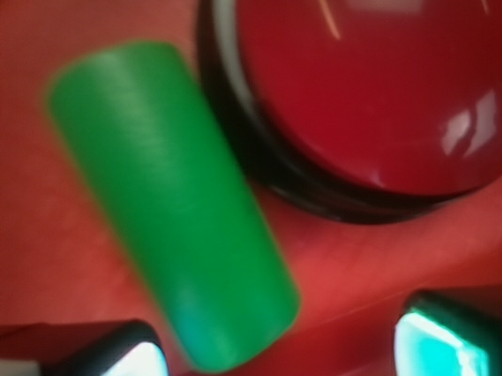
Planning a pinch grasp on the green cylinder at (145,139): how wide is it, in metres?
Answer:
The green cylinder at (145,139): about 0.03 metres.
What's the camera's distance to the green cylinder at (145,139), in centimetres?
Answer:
It's 5 centimetres away.
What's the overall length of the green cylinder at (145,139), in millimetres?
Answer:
close to 59 millimetres
